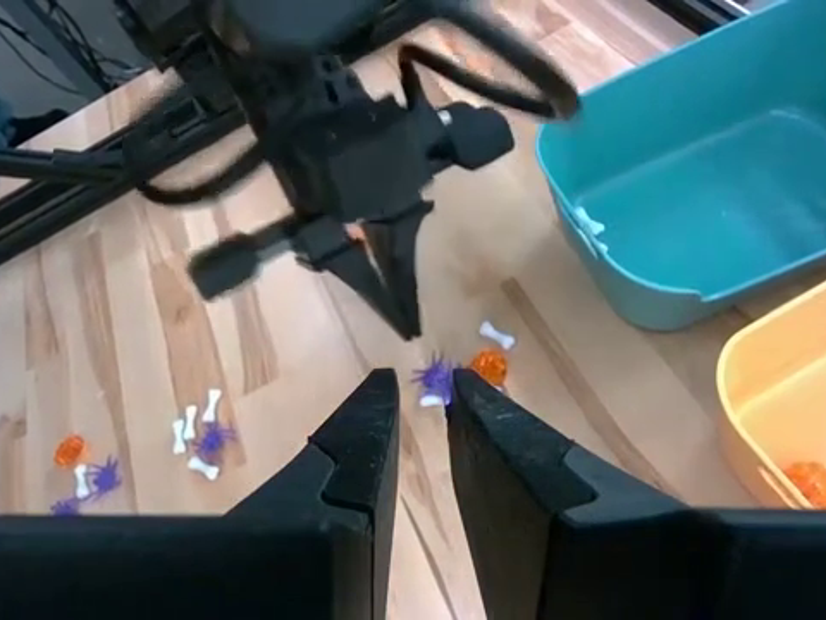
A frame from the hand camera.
The teal bin near [737, 162]: how do the jaws need to move on all three axes to get there? Answer in cm. Just the number. Count right and up and forward as positive.
Answer:
(+22.7, +1.6, +28.2)
How far would the fingers have to move in a straight line to touch the white bone near [489, 333]? Answer in cm. Just the number.
Answer:
26.5
Looking down the gripper's axis, how far ahead of the tips is the orange bin near [825, 371]? Answer in cm. Just the number.
Answer:
16.6
The orange bin near [825, 371] is on the left or the right of the end effector?
Answer:
right
